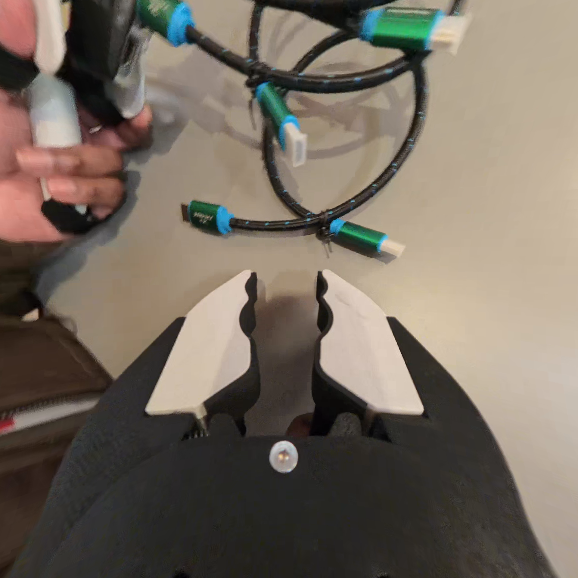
Prompt: Estimate the distance from the camera to point 489,393. Measure in inches. Roughly is fine. Format: JSON
Response: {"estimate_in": 5}

Prompt: Determine whether point 180,336 or point 0,420 is closer to the camera. Format: JSON
Response: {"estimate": "point 180,336"}

Prompt: Estimate how far from the lens point 297,261 is. Measure in inches. Roughly is fine. Format: JSON
Response: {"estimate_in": 6}

Prompt: From the camera's point of view, which is nearer: point 368,82 or point 82,45? Format: JSON
Response: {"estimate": "point 368,82"}

Prompt: I want to know how far point 297,261 is from point 368,82. Measure in inches. Roughly is fine. Format: JSON
Response: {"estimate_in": 4}

Prompt: What's the distance between point 82,45 and point 532,311? Measure in inches. Roughly is fine. Format: JSON
Response: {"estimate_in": 11}

Prompt: Estimate the distance from the camera to point 532,311. Measure in inches. Roughly is fine. Format: JSON
Response: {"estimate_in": 5}

Prompt: Could you tell me how far apart point 489,393 and point 0,420 really are? Measure in inches. Roughly is fine. Format: JSON
Response: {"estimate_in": 10}

